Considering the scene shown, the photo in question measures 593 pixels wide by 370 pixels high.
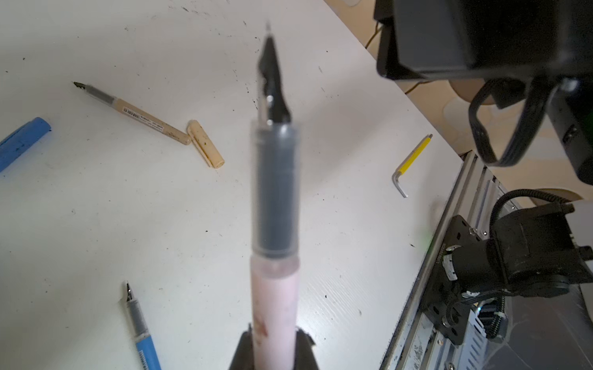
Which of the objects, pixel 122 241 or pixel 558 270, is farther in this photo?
pixel 558 270

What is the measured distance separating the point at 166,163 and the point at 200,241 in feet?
0.283

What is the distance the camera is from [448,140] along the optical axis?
64.6 centimetres

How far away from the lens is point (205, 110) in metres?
0.321

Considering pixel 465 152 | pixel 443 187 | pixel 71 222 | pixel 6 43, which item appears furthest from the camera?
pixel 465 152

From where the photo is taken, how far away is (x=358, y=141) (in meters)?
0.443

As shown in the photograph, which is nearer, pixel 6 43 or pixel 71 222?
pixel 71 222

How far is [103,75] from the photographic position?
275mm

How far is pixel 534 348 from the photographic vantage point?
0.437 meters

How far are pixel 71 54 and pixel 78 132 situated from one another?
0.093 m

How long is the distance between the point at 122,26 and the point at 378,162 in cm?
39.8

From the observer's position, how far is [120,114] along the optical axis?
0.874 ft

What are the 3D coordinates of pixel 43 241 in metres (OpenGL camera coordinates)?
(-0.205, -0.043, -0.193)

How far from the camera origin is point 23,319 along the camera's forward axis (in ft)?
0.559

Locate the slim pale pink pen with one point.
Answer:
[275, 288]

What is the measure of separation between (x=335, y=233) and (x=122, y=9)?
0.378m

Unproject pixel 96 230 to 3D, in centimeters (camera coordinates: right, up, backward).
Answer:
(-17.5, -3.7, -21.5)

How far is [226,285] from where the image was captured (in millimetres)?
250
